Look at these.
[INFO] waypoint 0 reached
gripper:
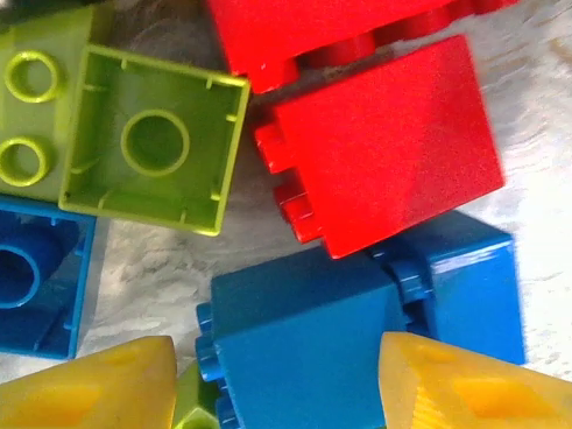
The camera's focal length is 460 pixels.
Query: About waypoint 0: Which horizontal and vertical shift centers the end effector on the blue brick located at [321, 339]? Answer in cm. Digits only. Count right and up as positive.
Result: [0.9, 0.4]
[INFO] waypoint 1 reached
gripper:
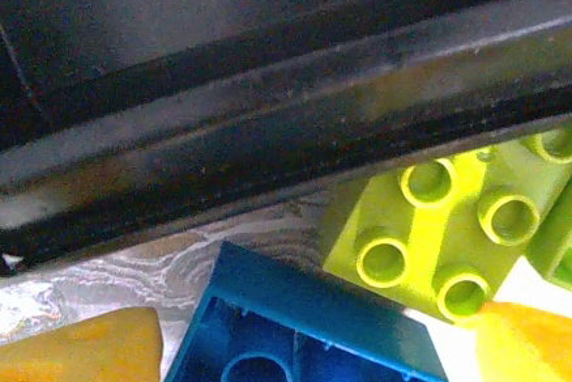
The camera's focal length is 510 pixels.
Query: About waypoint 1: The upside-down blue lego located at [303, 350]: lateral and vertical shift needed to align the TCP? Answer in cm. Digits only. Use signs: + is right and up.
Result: [-0.3, -1.1]
